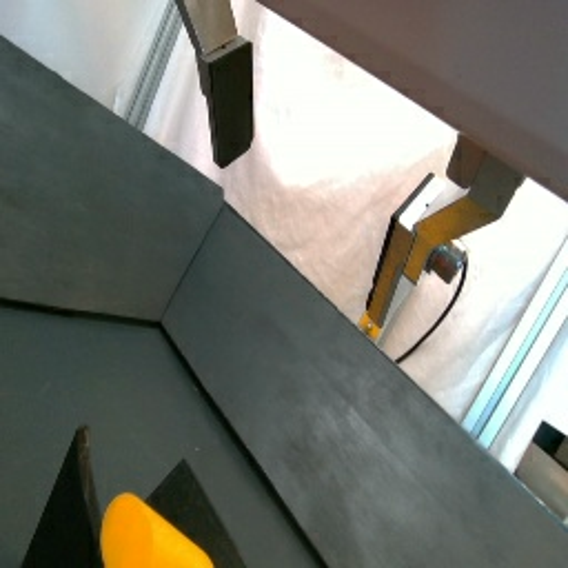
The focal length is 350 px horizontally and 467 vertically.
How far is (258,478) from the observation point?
14.94 inches

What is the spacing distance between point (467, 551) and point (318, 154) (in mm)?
491

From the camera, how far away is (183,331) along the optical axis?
47.5 centimetres

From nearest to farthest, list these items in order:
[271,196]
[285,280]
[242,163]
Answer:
[285,280] < [271,196] < [242,163]

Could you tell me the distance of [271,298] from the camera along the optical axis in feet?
1.673

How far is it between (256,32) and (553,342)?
27.15 inches

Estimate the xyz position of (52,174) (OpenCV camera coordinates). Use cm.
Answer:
(-24.7, -9.3, 37.8)

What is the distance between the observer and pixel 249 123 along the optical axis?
15.9 cm

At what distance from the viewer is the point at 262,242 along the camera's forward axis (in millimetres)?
576

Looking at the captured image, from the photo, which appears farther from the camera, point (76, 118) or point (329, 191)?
point (329, 191)

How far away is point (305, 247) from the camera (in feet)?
2.067

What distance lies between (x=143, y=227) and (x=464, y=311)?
46.8 centimetres

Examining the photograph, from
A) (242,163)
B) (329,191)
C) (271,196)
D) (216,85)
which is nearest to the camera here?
(216,85)

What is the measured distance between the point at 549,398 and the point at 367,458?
25.3cm

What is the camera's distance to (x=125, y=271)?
444 mm

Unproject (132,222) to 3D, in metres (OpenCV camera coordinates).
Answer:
(-0.193, -0.063, 0.459)

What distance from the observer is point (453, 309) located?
515 millimetres

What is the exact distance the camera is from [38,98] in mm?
375

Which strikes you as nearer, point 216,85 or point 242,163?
point 216,85

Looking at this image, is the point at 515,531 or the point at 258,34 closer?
the point at 515,531

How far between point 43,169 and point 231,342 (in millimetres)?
262

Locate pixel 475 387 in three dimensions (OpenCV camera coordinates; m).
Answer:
(0.278, 0.106, 0.483)

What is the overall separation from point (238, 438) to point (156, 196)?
0.282 m
